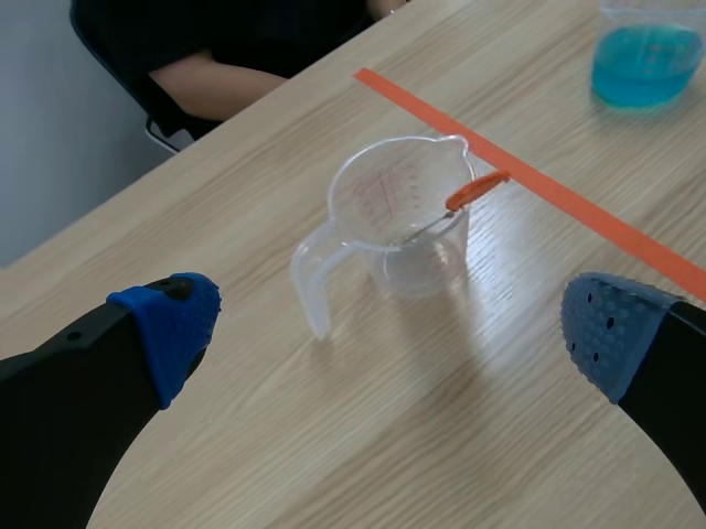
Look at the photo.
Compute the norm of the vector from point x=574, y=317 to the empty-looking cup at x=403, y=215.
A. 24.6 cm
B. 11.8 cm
A.
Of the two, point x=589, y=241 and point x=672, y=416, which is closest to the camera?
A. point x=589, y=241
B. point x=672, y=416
B.
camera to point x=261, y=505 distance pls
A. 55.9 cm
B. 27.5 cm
B.
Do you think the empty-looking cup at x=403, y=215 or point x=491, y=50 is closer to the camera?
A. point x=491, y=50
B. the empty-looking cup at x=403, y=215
B.
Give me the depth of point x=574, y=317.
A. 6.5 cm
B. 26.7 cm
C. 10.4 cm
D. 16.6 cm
C.
